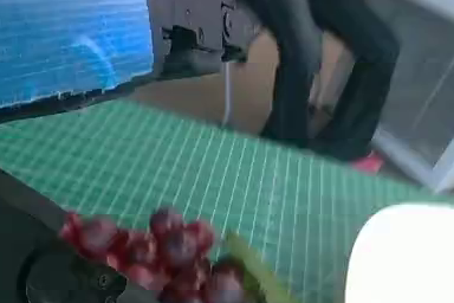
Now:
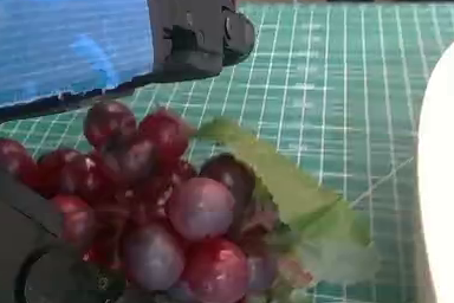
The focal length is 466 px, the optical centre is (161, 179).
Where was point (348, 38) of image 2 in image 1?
[299, 181]
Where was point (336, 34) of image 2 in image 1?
[292, 176]
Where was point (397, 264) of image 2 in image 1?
out of view
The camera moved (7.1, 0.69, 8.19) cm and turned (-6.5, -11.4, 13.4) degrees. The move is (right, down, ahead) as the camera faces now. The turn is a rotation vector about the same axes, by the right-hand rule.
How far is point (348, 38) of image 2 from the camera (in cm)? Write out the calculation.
Same point in image 1: (299, 181)
Lens distortion: small
Without the rotation = (299, 181) rotated by (6.5, 11.4, -13.4) degrees = (399, 79)
Parallax in x = 399 - 348 = 51 px
Pixels from centre = 399 - 161 = 238 px
Depth = (focal length * move right - pixels from centre * move ahead) / parallax = (466 * 7.1 - 238 * 8.19) / 51 = (3308.6 - 1949.22) / 51 = 1359.38 / 51 = 26.7 cm
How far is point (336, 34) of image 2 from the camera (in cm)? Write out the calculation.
Same point in image 1: (292, 176)
Lens distortion: small
Without the rotation = (292, 176) rotated by (6.5, 11.4, -13.4) degrees = (390, 76)
Parallax in x = 390 - 336 = 54 px
Pixels from centre = 390 - 161 = 229 px
Depth = (focal length * move right - pixels from centre * move ahead) / parallax = (466 * 7.1 - 229 * 8.19) / 54 = (3308.6 - 1875.51) / 54 = 1433.09 / 54 = 26.5 cm
